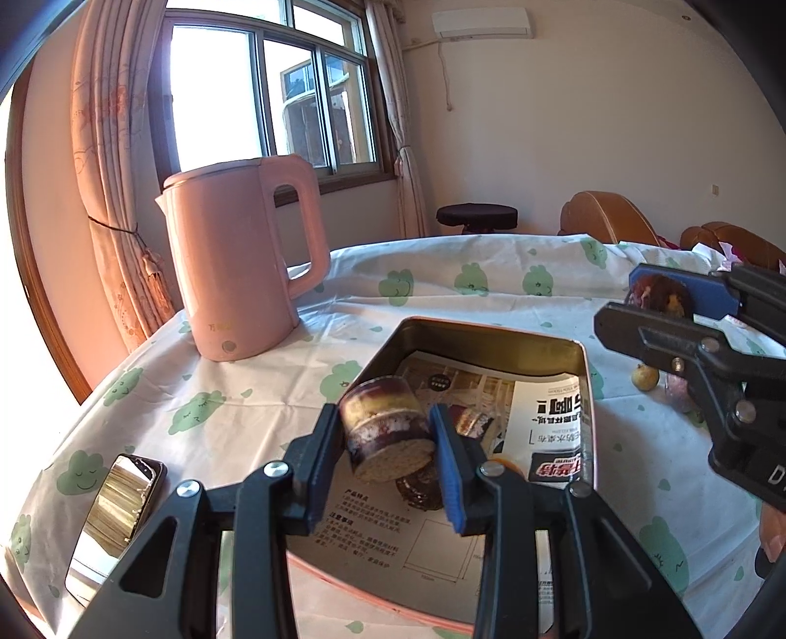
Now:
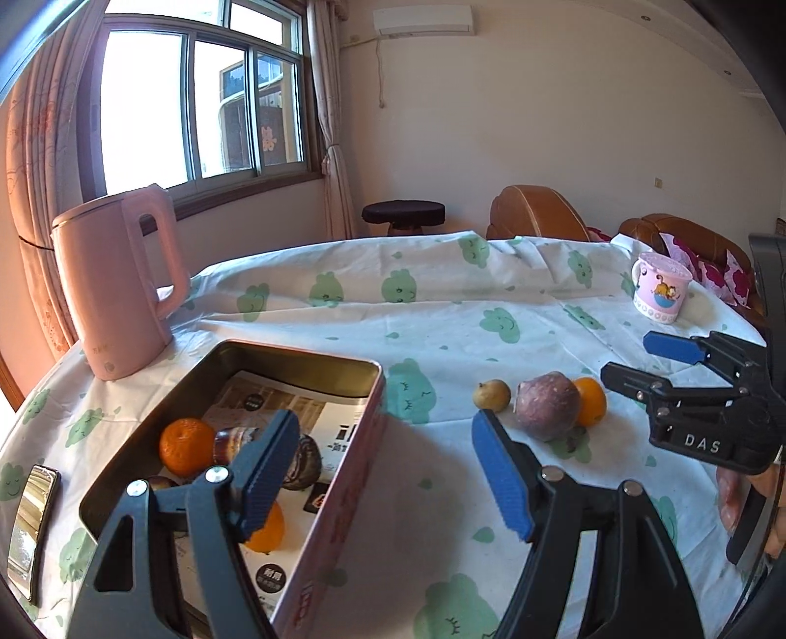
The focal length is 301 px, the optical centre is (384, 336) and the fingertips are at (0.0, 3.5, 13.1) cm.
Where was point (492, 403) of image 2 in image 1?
[648, 382]
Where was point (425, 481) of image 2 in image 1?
[617, 445]
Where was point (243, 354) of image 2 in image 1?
[425, 333]
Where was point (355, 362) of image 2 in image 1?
[557, 340]
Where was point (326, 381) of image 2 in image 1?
[511, 361]
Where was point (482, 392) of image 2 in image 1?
[641, 372]
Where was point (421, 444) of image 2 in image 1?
[604, 415]
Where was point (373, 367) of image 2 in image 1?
[573, 346]
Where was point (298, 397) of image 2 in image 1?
[486, 377]
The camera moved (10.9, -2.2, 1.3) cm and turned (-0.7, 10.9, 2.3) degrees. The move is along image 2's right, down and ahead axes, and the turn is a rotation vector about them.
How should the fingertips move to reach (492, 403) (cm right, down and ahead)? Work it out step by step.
Same point in image 1: (648, 382)
Lens distortion: too large to triangulate
Estimated depth ≈ 20.7 cm
Right of the camera ≈ 7.9 cm
Down from the camera ≈ 4.9 cm
From the fingertips = (right, down, depth) − fingertips = (7.9, 4.9, 20.7) − (0.0, 3.5, 13.1) = (7.9, 1.4, 7.6) cm
If I closed now, would that point be between the fingertips? no
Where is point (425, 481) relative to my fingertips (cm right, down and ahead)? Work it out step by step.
Same point in image 1: (617, 445)
Lens distortion: too large to triangulate
Estimated depth ≈ 17.1 cm
Right of the camera ≈ 2.5 cm
Down from the camera ≈ 9.1 cm
From the fingertips = (right, down, depth) − fingertips = (2.5, 9.1, 17.1) − (0.0, 3.5, 13.1) = (2.5, 5.6, 4.0) cm
If I closed now, would that point be between the fingertips? no
